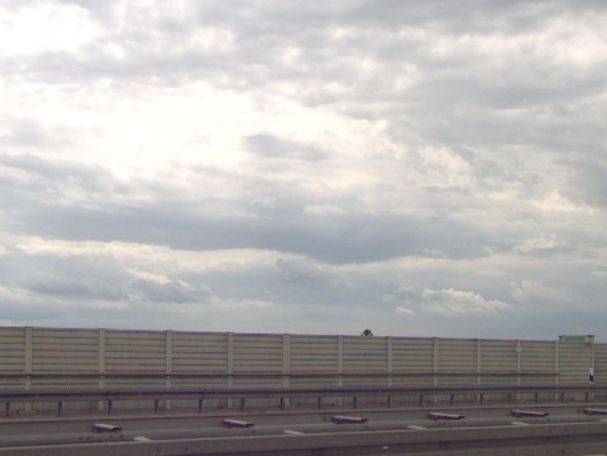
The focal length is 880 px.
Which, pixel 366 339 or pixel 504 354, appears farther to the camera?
pixel 504 354

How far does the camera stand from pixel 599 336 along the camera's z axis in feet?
120

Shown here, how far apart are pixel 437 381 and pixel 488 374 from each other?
2.23 meters

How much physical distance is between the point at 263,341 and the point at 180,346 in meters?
2.80

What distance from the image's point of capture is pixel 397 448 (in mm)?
7211

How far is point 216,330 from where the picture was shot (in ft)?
82.5

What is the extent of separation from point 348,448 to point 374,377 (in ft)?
66.2

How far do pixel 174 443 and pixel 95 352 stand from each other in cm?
1760

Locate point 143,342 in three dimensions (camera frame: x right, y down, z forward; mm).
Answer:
(-4399, 3005, 23751)

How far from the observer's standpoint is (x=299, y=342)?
1052 inches

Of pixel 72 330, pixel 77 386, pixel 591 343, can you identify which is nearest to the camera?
pixel 77 386

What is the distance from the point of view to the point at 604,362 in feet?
120

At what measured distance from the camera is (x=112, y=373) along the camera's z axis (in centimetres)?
2314

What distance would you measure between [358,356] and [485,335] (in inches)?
222

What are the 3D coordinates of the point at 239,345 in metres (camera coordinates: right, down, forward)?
(-1.89, 3.32, 25.49)

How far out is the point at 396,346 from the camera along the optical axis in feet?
95.1

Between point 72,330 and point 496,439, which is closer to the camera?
point 496,439

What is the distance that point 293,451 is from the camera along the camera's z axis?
6.58 metres

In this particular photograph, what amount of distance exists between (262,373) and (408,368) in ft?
18.9

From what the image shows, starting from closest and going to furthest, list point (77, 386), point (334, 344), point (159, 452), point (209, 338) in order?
point (159, 452) → point (77, 386) → point (209, 338) → point (334, 344)

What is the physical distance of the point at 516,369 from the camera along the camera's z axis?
32.1 meters

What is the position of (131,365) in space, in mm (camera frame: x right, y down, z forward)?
(-4696, 3569, 23392)

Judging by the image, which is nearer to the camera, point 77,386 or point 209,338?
point 77,386
